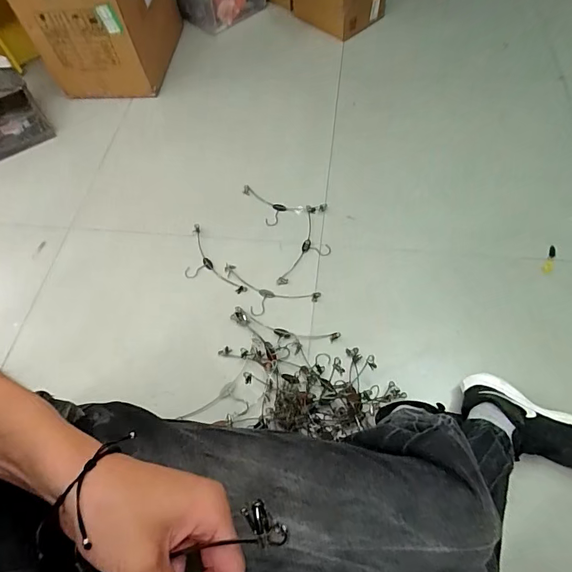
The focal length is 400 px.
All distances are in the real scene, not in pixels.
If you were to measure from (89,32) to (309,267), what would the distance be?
3.591ft

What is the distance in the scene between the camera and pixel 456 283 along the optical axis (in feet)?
3.48

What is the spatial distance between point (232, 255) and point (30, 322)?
52.9 cm

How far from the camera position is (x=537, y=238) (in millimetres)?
1159

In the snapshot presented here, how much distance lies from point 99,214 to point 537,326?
1.25 meters

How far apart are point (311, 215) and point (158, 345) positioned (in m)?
0.56

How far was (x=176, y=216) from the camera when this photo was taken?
1234 millimetres

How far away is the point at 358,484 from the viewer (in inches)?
13.65

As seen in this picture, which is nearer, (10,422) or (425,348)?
(10,422)

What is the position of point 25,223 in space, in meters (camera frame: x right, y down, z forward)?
(-0.799, -0.193, 1.236)

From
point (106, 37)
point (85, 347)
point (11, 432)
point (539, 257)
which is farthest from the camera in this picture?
point (106, 37)

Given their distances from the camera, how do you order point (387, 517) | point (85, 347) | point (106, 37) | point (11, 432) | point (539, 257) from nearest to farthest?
point (11, 432)
point (387, 517)
point (85, 347)
point (539, 257)
point (106, 37)

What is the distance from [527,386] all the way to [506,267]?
0.33 m

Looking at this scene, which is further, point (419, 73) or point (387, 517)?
point (419, 73)

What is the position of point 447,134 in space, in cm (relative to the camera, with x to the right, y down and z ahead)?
(57.3, -53.7, 142.7)

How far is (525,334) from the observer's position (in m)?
0.99

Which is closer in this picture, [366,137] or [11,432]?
[11,432]

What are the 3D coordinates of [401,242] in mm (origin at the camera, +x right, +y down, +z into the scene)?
(335, -128, 1170)

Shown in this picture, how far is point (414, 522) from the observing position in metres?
0.34

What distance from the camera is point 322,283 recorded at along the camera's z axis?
1.07 metres

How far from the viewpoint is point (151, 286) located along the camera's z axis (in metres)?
1.08

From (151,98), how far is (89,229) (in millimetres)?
641

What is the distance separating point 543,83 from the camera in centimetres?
144.5
